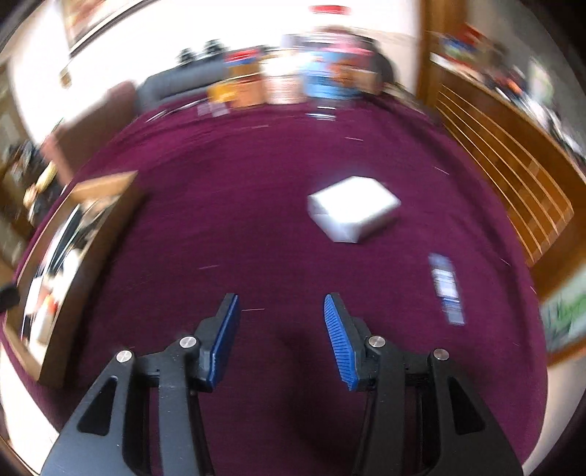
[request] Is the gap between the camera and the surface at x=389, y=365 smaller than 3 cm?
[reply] Nope.
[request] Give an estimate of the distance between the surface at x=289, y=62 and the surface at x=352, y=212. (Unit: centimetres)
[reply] Approximately 40.9 cm.
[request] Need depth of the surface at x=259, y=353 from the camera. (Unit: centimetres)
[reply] Approximately 14.9 cm.
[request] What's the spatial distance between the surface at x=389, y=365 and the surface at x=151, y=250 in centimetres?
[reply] Approximately 24.0 cm.
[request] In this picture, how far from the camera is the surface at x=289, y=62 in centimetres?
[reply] Approximately 37.6 cm.
